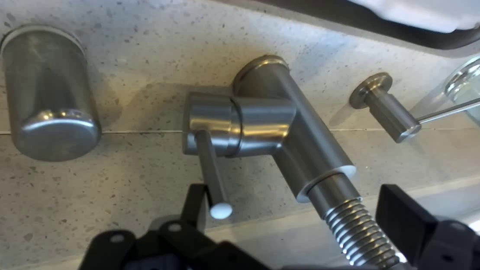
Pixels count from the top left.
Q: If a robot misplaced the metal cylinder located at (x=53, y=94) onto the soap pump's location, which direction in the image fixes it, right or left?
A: Left
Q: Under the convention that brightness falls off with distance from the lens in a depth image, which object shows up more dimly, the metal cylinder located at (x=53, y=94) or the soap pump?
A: The soap pump
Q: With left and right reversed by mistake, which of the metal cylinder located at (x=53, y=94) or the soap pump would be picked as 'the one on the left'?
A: The soap pump
